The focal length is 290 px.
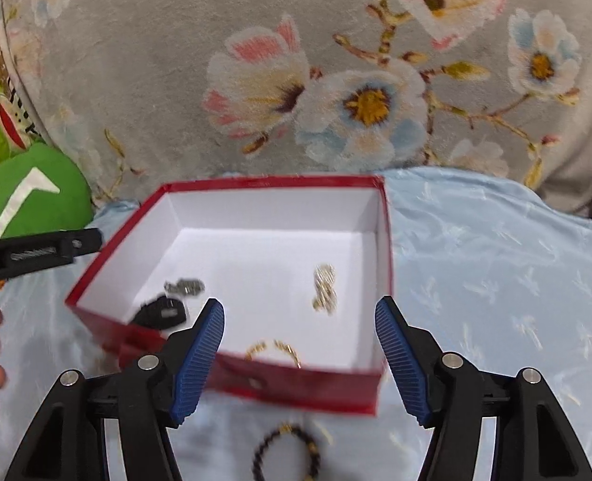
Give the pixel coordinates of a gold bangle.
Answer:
(278, 345)

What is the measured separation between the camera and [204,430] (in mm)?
216

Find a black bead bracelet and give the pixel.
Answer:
(286,463)

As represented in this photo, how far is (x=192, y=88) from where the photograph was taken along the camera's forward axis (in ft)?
1.282

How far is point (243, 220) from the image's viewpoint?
427mm

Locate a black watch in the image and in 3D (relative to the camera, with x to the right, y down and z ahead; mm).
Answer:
(160,312), at (-151, 81, 293)

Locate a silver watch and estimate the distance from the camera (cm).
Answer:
(184, 288), 35.1 cm

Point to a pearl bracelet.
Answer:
[324,290]

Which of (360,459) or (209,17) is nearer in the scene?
(360,459)

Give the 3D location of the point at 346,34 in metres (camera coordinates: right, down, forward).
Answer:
(0.067, -0.276, 0.317)

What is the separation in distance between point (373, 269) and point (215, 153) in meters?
0.340

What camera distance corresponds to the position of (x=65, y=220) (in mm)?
508

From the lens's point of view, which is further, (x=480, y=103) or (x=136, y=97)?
(x=136, y=97)

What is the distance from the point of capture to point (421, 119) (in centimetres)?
40.3

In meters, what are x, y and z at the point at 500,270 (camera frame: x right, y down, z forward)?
(0.274, 0.043, 0.320)

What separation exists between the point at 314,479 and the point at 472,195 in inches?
17.10

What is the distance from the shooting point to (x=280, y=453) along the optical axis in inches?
7.76

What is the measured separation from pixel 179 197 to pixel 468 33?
50.0 centimetres

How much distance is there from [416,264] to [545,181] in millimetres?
322

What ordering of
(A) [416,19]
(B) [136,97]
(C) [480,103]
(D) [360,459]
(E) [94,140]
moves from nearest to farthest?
(D) [360,459] → (A) [416,19] → (C) [480,103] → (B) [136,97] → (E) [94,140]

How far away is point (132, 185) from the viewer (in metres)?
0.550

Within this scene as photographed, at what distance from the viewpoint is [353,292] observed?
12.81 inches
